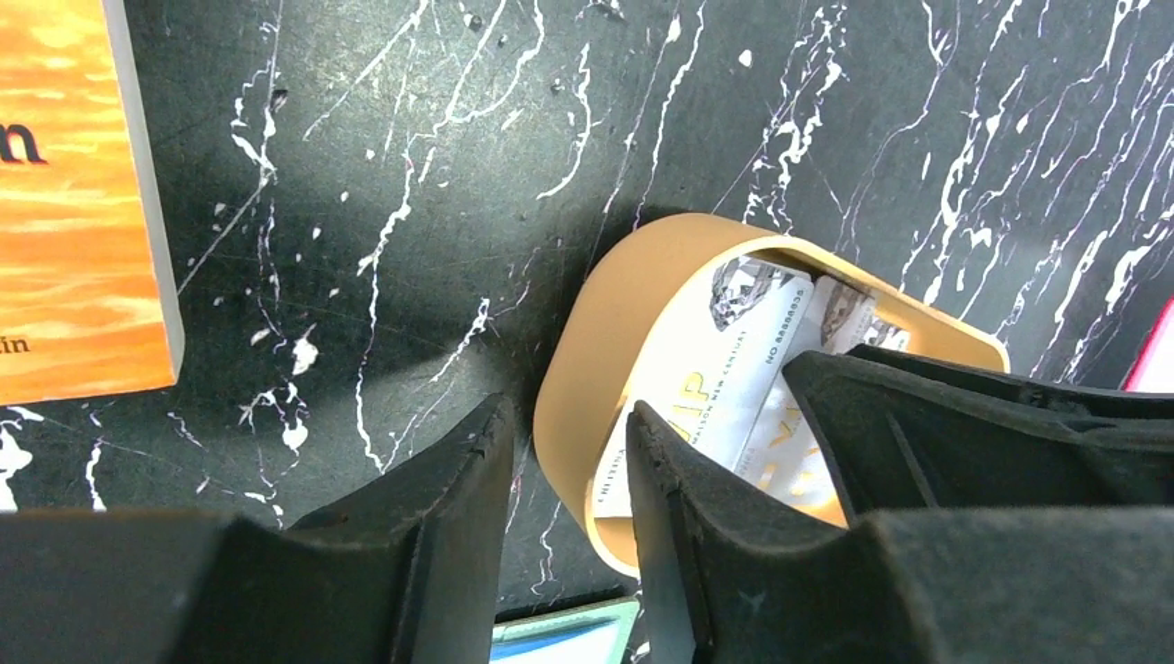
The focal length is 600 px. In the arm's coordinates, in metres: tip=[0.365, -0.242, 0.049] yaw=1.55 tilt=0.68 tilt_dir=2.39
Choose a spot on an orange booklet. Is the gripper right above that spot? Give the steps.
Orange booklet: pixel (76, 195)
Spot straight below the gripper: (516, 362)
Gap right in the image ≈ -0.086 m
Gap up in the image ≈ 0.057 m
Image right, in the arm's axes = (cos(yaw), sin(yaw)) = (cos(1.55), sin(1.55)) = (0.021, 1.000)
Image up, in the arm's axes = (-sin(yaw), cos(yaw)) = (-1.000, 0.021)
Move = gap right × image right + gap up × image up = -0.086 × (0.021, 1.000) + 0.057 × (-1.000, 0.021) = (-0.059, -0.085) m
Target = tip + move = (0.365, -0.242) + (-0.059, -0.085) = (0.306, -0.327) m
Length of the move = √((-0.059)² + (-0.085)²) = 0.103 m
Lined up (within 0.02 m)? 0.103 ≥ 0.02, so no
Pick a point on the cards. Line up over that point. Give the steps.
Cards: pixel (720, 375)
Spot straight below the gripper: (516, 362)
Gap right in the image ≈ 0.053 m
Gap up in the image ≈ -0.006 m
Image right, in the arm's axes = (cos(yaw), sin(yaw)) = (cos(1.55), sin(1.55)) = (0.021, 1.000)
Image up, in the arm's axes = (-sin(yaw), cos(yaw)) = (-1.000, 0.021)
Move = gap right × image right + gap up × image up = 0.053 × (0.021, 1.000) + (-0.006) × (-1.000, 0.021) = (0.007, 0.053) m
Target = tip + move = (0.365, -0.242) + (0.007, 0.053) = (0.372, -0.189) m
Length of the move = √(0.007² + 0.053²) = 0.053 m
Lined up before moving (within 0.02 m)? 0.053 ≥ 0.02, so no
